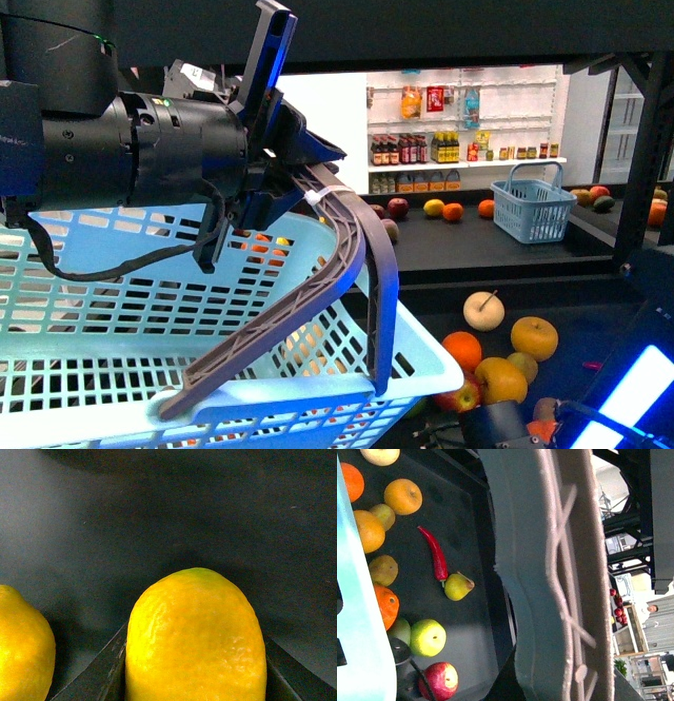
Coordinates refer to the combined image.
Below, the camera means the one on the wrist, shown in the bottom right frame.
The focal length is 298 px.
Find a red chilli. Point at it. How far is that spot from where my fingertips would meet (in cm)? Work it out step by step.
Where the fingertips would meet: pixel (549, 628), depth: about 10.2 cm
Red chilli: pixel (434, 554), depth: about 76.3 cm
Forward = object depth - fingertip depth = 76.3 - 10.2 = 66.1 cm
Right of the fingertips: about -23.6 cm
Down from the fingertips: about -5.2 cm
Straight-line distance = sqrt(forward^2 + right^2 + down^2) = sqrt(66.1^2 + (-23.6)^2 + (-5.2)^2) = 70.4 cm
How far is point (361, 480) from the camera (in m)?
0.544
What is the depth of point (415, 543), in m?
0.734
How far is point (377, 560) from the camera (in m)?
0.580
